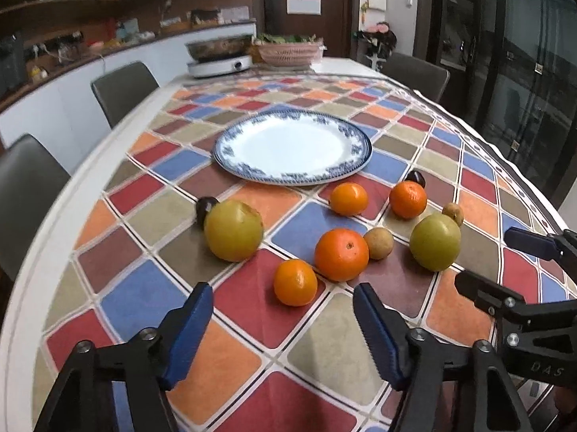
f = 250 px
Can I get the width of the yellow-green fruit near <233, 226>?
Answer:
0.046 m
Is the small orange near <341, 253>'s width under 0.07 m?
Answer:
yes
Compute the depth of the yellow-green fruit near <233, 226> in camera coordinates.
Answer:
0.176 m
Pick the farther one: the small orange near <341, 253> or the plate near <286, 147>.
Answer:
the plate
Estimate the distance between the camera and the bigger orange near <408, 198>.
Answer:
0.213 m
